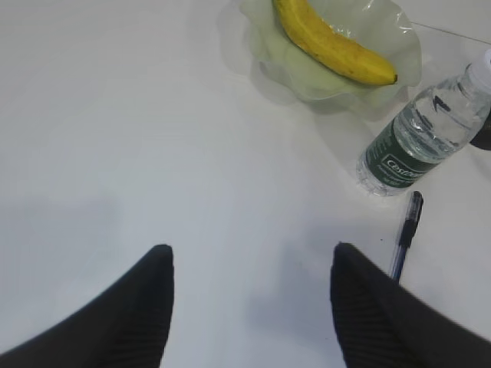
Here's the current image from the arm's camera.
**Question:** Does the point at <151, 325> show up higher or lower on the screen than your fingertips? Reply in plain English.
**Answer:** In the picture, the point at <151, 325> appears lower than the fingertips.

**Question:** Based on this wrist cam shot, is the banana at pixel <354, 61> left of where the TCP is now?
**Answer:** No.

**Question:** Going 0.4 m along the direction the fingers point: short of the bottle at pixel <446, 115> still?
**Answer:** No.

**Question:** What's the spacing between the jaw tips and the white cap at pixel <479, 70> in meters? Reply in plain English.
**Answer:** The fingertips are 0.245 m from the white cap at pixel <479, 70>.

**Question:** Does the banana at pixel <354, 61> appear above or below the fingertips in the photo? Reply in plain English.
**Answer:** The banana at pixel <354, 61> appears above the fingertips in the photo.

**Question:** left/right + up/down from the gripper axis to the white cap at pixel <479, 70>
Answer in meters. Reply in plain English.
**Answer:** Aligning the claw with the white cap at pixel <479, 70> in the tool frame takes 0.162 m right and 0.043 m up.

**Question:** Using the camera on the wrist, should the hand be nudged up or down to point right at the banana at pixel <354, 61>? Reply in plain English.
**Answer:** Needs to go up.

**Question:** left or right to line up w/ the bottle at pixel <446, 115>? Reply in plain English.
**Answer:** Right.

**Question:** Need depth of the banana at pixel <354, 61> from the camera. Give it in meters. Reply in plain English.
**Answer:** I'd say 0.450 m.

